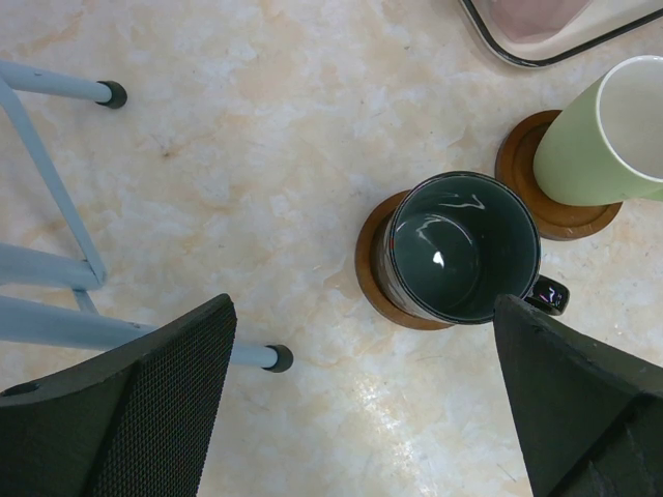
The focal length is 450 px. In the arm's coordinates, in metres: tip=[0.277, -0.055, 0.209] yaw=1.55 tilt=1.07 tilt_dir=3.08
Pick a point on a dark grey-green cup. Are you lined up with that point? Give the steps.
Dark grey-green cup: at (455, 256)
Spot straight below the gripper: (344, 324)
Error right in the picture ≈ 0.084 m
Error up in the picture ≈ 0.053 m
Picture right, in the arm's axes = (cos(yaw), sin(yaw)) = (cos(1.55), sin(1.55)) = (0.021, 1.000)
Picture up, in the arm's axes = (-sin(yaw), cos(yaw)) = (-1.000, 0.021)
Move = error right * picture right + error up * picture up = 0.084 * (0.021, 1.000) + 0.053 * (-1.000, 0.021) = (-0.051, 0.085) m
New position = tip + move = (0.277, -0.055) + (-0.051, 0.085) = (0.226, 0.030) m
Distance to move = sqrt((-0.051)^2 + 0.085^2) = 0.099 m
Lined up (within 0.02 m)? 0.099 >= 0.02, so no
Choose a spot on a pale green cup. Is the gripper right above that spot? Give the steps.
Pale green cup: at (629, 142)
Spot straight below the gripper: (344, 324)
Error right in the picture ≈ 0.203 m
Error up in the picture ≈ 0.130 m
Picture right, in the arm's axes = (cos(yaw), sin(yaw)) = (cos(1.55), sin(1.55)) = (0.021, 1.000)
Picture up, in the arm's axes = (-sin(yaw), cos(yaw)) = (-1.000, 0.021)
Move = error right * picture right + error up * picture up = 0.203 * (0.021, 1.000) + 0.130 * (-1.000, 0.021) = (-0.126, 0.206) m
New position = tip + move = (0.277, -0.055) + (-0.126, 0.206) = (0.151, 0.151) m
Distance to move = sqrt((-0.126)^2 + 0.206^2) = 0.241 m
Lined up (within 0.02 m)? 0.241 >= 0.02, so no
